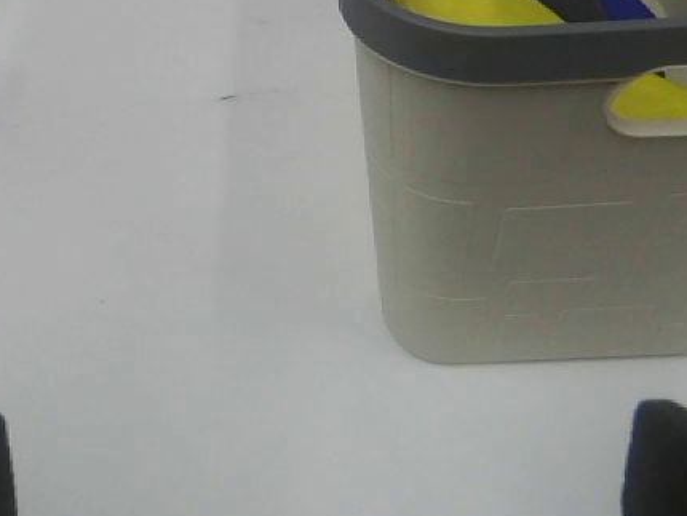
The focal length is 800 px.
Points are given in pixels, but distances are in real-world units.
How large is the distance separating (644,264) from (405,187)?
0.110 m

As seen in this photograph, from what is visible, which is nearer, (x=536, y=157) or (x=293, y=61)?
(x=536, y=157)

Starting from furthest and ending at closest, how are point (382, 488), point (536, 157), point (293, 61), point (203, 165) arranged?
1. point (293, 61)
2. point (203, 165)
3. point (382, 488)
4. point (536, 157)

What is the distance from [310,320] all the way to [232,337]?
1.73 inches

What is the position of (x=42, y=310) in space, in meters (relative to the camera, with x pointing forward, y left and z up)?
(0.450, 0.171, -0.030)

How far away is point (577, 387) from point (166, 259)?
23.9cm

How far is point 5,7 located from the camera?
0.641 metres

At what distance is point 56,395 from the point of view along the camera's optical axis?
416 mm

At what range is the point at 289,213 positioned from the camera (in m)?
0.490

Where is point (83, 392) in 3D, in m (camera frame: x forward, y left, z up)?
(0.416, 0.136, -0.071)

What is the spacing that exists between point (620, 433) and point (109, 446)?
0.250 m

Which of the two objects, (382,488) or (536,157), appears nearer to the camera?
(536,157)

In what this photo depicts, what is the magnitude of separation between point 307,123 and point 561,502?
0.291 meters

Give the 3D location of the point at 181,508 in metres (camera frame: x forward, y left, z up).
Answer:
(0.375, 0.076, -0.118)

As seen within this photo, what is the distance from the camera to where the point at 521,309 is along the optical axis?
0.368m

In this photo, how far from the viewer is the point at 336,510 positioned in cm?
37.2

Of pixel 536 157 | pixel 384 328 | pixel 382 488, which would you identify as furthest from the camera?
pixel 384 328

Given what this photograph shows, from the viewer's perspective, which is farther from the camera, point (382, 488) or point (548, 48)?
point (382, 488)

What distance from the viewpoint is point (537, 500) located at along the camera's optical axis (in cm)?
37.3

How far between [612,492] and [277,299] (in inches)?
7.73

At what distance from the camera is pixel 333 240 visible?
47.5cm

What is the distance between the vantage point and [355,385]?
413 mm

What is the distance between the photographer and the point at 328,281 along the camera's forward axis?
17.96 inches
